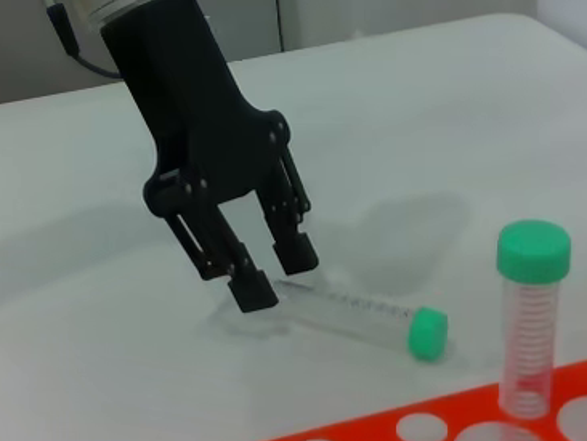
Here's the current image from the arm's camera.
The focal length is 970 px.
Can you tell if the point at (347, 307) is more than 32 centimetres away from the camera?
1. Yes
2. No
1
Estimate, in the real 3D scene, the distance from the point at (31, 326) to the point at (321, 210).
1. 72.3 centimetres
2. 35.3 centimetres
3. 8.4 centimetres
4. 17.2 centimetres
4
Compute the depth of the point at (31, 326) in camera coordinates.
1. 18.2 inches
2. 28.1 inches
1
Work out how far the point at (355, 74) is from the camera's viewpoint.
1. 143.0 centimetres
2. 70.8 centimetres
2
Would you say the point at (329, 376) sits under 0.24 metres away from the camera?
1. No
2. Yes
1
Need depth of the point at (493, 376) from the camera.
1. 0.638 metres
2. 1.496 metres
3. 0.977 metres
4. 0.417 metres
4
